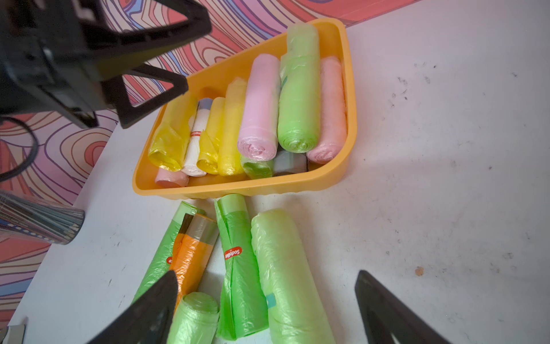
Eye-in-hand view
[INFO] left-right and up-down from the tool axis to the pale green roll at (298,321): Right: 2.8cm; down: 9.6cm.
[INFO] the shallow orange-yellow plastic storage box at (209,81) horizontal offset from tool tip: Left: 12.0cm.
[INFO] jaw tip to the red label at (235,251) distance: 13.9cm.
[INFO] the pale green roll at (298,321) forward offset from fingertips along the gripper's pointing direction: 3.3cm.
